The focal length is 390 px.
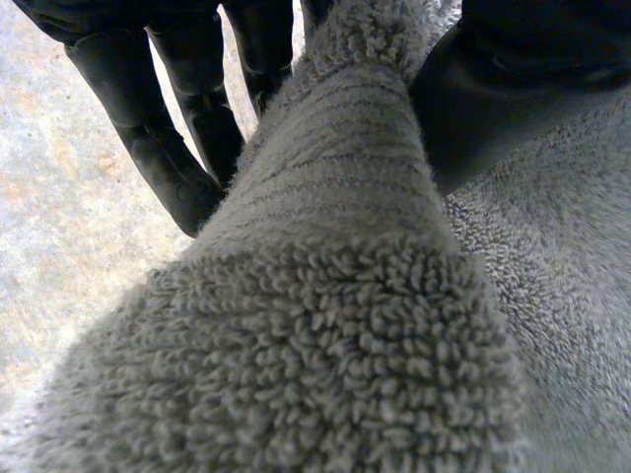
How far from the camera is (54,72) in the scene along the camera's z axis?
1.968ft

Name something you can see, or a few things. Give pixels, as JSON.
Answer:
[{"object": "bunched towel", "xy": [335, 197]}]

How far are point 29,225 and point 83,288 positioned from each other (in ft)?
0.419

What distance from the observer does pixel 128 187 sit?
649 millimetres

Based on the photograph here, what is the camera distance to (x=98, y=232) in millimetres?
639

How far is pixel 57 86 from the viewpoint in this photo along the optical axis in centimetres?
60.3

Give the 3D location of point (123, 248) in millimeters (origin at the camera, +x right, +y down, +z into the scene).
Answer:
(-327, 15, 654)

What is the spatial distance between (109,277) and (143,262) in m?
0.058

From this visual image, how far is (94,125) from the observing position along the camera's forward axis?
62.4 centimetres

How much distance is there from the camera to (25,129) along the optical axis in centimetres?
59.4

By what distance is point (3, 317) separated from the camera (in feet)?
1.988

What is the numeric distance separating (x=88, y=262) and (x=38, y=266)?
0.231ft

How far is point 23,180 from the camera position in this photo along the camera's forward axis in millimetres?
599

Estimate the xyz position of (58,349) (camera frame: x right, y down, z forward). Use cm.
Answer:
(-42.7, 18.2, 63.6)

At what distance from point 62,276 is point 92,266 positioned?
0.151 feet
